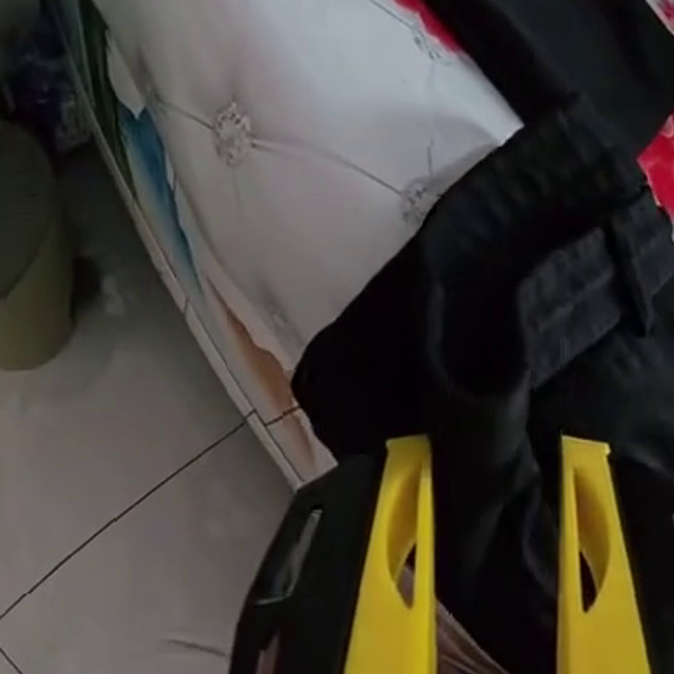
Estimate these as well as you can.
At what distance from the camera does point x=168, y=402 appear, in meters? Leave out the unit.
0.924
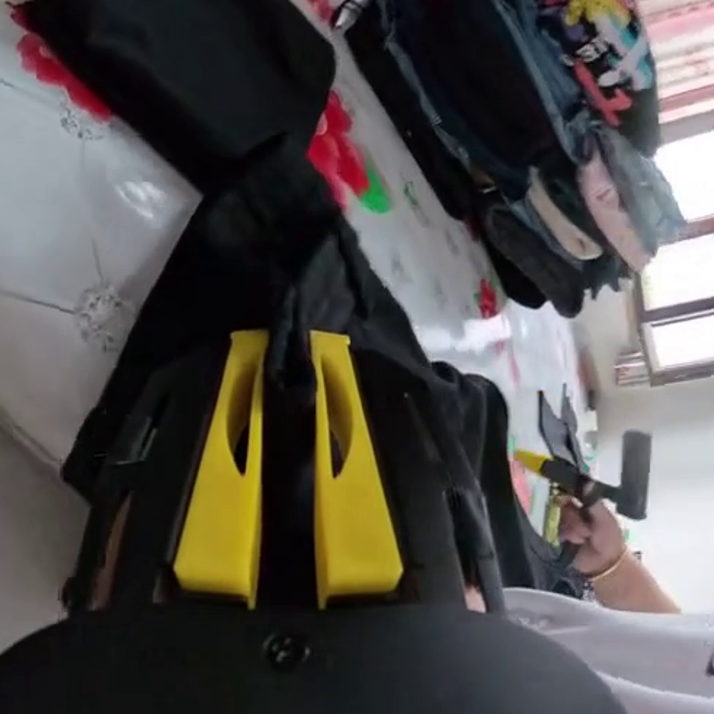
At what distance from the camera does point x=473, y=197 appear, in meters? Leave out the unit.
0.679
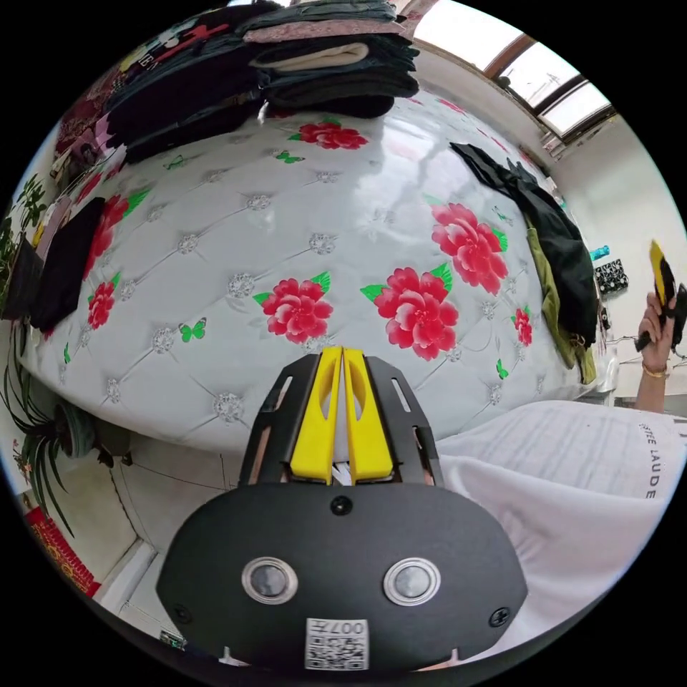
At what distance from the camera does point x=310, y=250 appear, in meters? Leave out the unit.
0.242
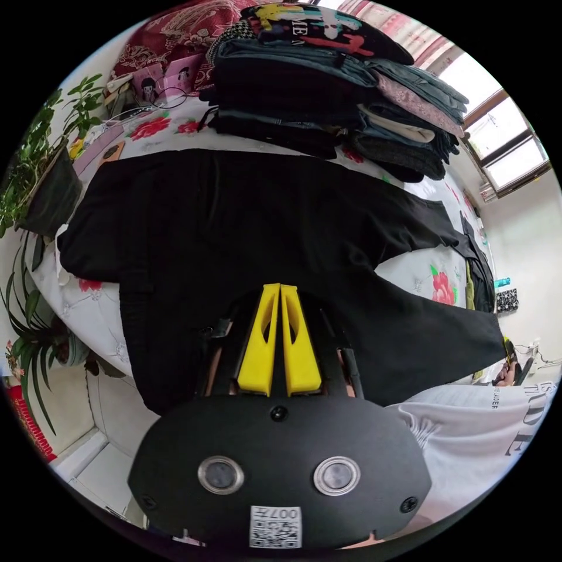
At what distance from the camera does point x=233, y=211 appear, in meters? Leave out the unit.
0.235
